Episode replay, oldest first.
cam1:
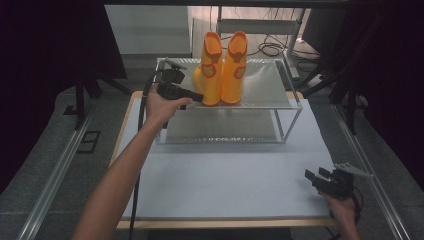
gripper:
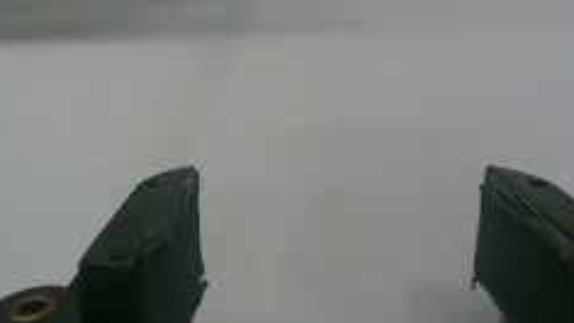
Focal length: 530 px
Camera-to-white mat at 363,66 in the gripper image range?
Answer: 17.6 cm.
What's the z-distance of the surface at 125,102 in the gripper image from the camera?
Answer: 18.8 cm.
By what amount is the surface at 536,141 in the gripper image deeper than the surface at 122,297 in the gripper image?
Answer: 7.9 cm.
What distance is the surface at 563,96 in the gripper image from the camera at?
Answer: 15.3 cm.
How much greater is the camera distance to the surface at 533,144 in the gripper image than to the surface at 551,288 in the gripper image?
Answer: 7.0 cm.
